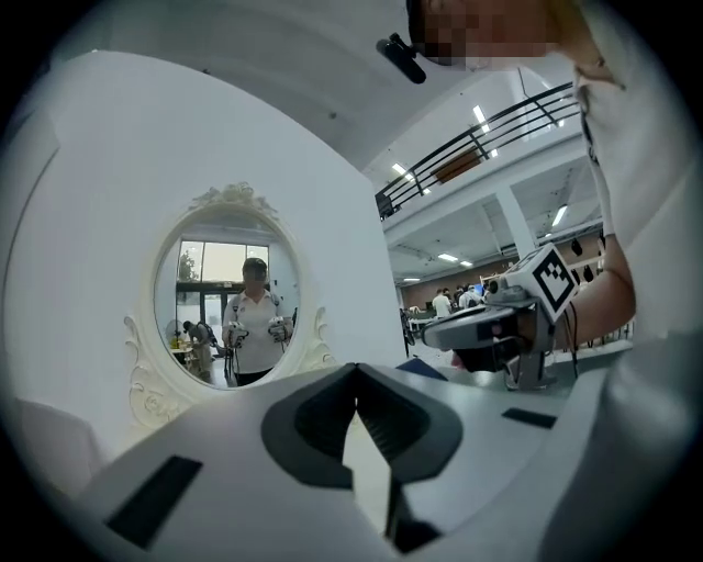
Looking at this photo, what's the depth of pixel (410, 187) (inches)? 104.5 inches
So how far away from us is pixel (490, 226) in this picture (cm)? 263.0 centimetres
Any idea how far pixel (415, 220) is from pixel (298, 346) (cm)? 251.2 centimetres
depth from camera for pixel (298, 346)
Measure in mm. 481 millimetres
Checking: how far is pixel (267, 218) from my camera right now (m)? 0.492 metres
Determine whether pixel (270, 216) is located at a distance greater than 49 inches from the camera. no
